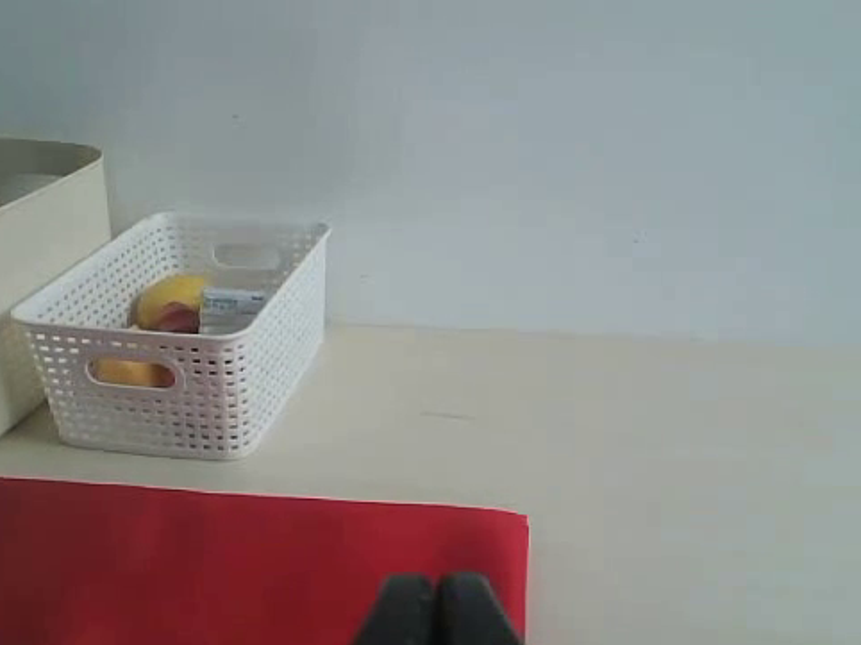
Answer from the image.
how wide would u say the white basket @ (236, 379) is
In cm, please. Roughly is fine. 21 centimetres.
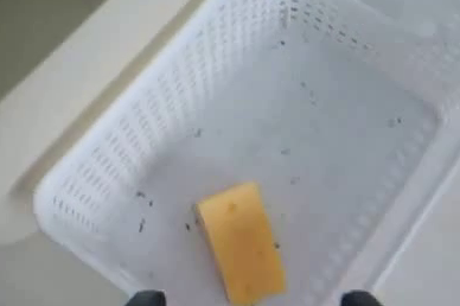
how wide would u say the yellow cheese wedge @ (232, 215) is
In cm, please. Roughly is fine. 3 centimetres.
